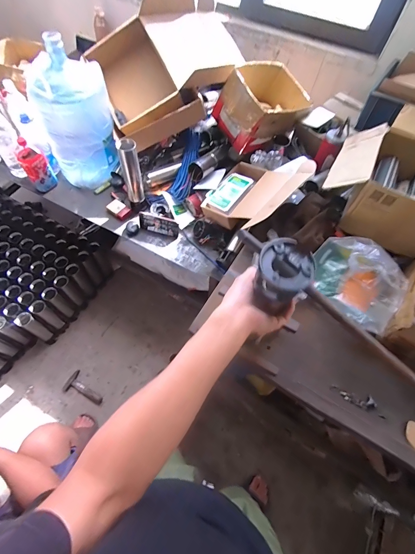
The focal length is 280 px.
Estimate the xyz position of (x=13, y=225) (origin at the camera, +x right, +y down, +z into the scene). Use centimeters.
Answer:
(-104.6, -28.0, 153.0)

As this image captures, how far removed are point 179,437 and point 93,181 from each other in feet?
3.90

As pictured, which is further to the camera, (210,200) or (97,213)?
(97,213)

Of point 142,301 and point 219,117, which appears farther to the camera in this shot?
point 142,301

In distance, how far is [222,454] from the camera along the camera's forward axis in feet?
4.30

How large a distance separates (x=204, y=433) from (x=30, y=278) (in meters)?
1.12

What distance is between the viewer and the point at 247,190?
107.9cm

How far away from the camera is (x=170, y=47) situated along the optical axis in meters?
1.21

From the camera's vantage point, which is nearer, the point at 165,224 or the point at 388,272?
the point at 388,272

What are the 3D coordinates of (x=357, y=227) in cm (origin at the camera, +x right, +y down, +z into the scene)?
(49.0, -16.0, 92.5)

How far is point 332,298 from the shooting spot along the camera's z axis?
0.86 meters

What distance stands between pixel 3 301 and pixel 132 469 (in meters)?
1.34

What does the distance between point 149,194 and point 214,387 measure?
0.92m

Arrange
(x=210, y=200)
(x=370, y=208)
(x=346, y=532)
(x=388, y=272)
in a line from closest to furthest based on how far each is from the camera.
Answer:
1. (x=388, y=272)
2. (x=370, y=208)
3. (x=210, y=200)
4. (x=346, y=532)

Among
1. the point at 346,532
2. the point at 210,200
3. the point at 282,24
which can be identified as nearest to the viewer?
the point at 210,200

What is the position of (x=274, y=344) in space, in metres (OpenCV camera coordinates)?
(0.197, 0.199, 0.832)

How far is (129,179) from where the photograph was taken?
3.522 ft

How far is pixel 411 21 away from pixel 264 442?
6.237 ft

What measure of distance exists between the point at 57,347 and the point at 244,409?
103.1 centimetres

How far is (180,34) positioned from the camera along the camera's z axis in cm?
119.7

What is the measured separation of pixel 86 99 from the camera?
102.9cm

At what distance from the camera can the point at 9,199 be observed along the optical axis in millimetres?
1661

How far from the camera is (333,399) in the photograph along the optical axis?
2.615 ft
